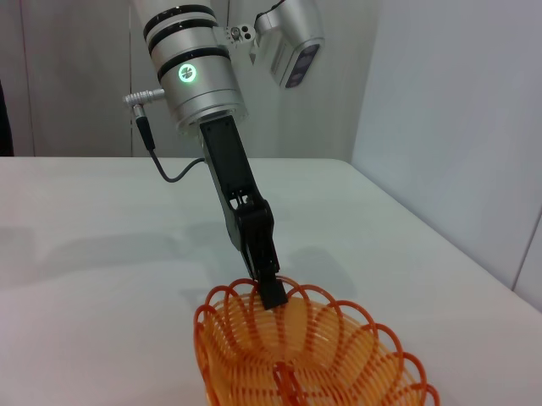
Estimate depth: point [51, 151]. Answer in cm.
189.5 centimetres
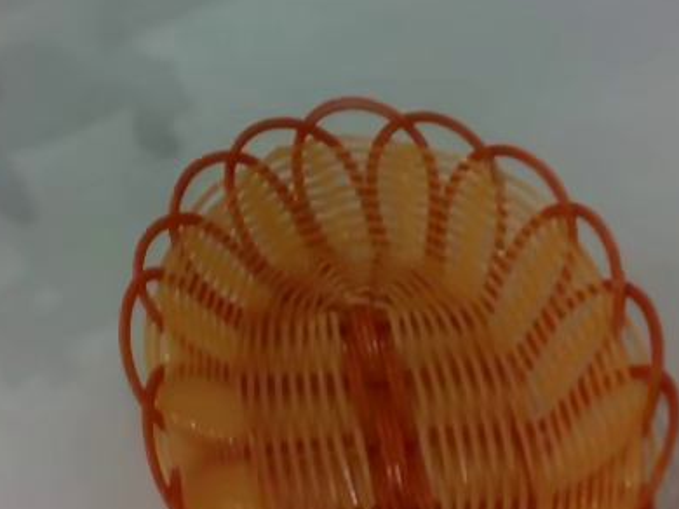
Estimate depth: point [195, 145]. Answer in cm.
42.4 centimetres
